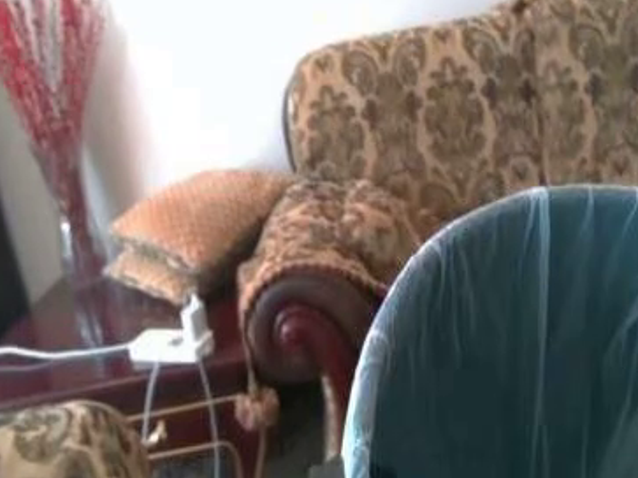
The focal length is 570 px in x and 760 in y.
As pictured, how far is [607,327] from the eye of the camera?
0.805 ft

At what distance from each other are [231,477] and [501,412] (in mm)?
1355

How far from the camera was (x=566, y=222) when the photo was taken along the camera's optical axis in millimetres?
238

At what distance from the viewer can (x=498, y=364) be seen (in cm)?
24.6

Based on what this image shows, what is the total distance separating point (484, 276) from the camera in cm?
23.7

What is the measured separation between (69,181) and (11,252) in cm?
47.4

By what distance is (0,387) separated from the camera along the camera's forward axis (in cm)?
150.8

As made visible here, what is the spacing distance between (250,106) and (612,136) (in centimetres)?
120.7

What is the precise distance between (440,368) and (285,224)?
4.248ft

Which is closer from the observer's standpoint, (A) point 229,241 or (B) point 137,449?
(B) point 137,449

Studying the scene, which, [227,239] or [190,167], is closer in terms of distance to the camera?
[227,239]

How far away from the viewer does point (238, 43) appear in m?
2.07

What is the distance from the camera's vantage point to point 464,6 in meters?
2.03

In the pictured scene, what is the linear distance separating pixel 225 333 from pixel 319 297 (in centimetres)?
32.0

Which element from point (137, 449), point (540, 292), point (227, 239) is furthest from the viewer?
point (227, 239)

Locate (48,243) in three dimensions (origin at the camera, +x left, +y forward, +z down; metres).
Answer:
(1.060, 2.240, 0.014)

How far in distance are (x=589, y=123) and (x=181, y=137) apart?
4.557 feet

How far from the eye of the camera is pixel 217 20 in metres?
2.06

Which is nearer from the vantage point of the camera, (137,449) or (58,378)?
(137,449)

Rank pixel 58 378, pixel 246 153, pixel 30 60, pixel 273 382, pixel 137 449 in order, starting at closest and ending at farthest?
1. pixel 137 449
2. pixel 273 382
3. pixel 58 378
4. pixel 30 60
5. pixel 246 153

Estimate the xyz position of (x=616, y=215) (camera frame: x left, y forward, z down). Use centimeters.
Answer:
(-12.2, 23.6, -0.7)

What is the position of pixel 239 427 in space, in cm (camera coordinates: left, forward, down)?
(20.0, 142.1, 35.7)

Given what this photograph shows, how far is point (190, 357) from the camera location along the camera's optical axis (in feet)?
4.55
